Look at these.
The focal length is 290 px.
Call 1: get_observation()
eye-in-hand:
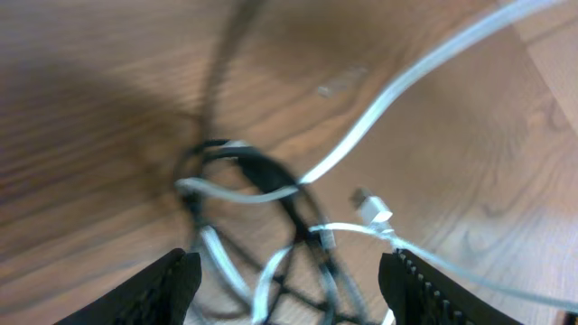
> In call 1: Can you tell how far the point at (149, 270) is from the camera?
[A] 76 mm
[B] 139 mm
[A]
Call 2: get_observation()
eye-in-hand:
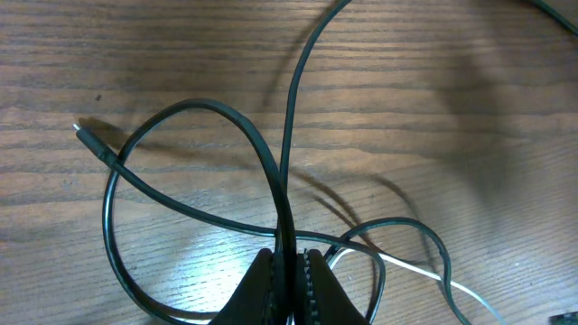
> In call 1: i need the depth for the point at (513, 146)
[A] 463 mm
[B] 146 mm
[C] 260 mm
[A]
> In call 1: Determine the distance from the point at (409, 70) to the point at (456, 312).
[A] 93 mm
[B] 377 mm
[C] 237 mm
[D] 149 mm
[B]
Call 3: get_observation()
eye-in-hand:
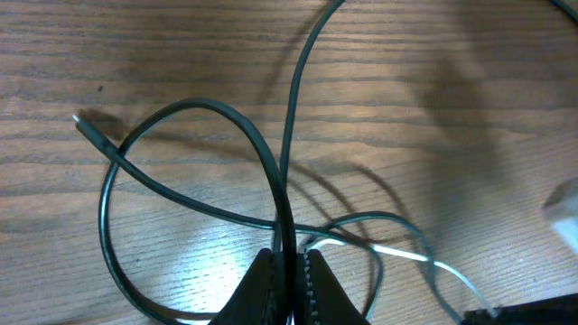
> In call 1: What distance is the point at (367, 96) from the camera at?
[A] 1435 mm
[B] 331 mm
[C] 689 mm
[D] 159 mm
[B]
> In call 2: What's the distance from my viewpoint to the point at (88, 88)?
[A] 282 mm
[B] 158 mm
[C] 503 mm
[B]
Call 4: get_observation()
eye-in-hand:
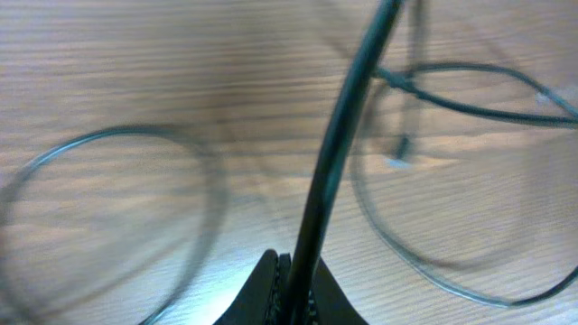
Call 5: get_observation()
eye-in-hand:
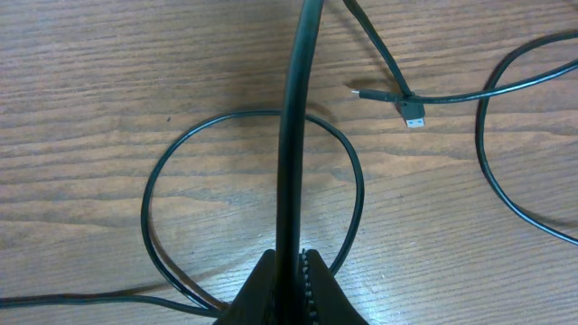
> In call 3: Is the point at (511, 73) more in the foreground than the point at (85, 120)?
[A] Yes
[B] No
[B]
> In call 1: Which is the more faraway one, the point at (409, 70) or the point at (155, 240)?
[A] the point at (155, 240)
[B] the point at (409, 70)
[B]
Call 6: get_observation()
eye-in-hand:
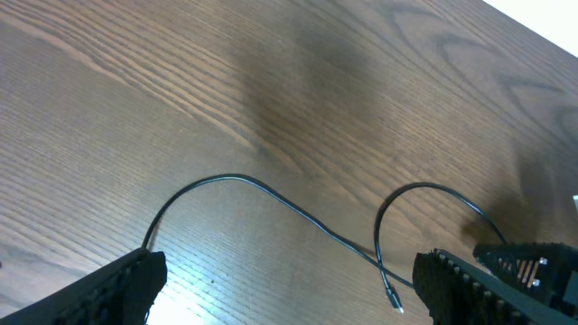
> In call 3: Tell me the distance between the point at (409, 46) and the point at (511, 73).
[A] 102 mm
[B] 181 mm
[A]
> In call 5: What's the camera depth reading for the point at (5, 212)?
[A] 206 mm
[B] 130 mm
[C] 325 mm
[A]
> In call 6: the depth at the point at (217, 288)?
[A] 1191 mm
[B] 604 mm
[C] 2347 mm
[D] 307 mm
[D]
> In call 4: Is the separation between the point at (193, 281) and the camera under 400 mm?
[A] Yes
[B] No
[A]
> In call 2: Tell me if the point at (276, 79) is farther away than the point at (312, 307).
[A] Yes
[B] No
[A]
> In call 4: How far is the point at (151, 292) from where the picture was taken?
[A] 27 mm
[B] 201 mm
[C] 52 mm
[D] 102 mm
[B]
